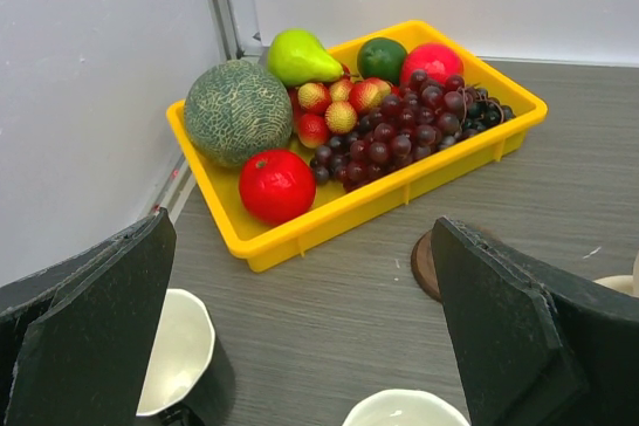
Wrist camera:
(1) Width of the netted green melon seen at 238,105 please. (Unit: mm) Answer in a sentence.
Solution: Width-wise, the netted green melon seen at 238,105 comes in at 112 mm.
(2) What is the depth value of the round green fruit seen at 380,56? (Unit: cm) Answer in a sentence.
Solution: The estimated depth of the round green fruit seen at 380,56 from the camera is 57.1 cm.
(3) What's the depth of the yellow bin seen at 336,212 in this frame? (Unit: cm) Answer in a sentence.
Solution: The yellow bin seen at 336,212 is at a depth of 42.4 cm.
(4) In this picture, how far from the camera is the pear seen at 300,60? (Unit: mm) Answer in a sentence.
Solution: The estimated depth of the pear seen at 300,60 from the camera is 513 mm.
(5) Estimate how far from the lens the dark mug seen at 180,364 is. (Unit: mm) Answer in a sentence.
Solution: The distance between the lens and the dark mug seen at 180,364 is 351 mm.
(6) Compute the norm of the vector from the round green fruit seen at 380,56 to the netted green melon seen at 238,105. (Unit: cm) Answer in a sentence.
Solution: The estimated distance from the netted green melon seen at 238,105 to the round green fruit seen at 380,56 is 20.8 cm.
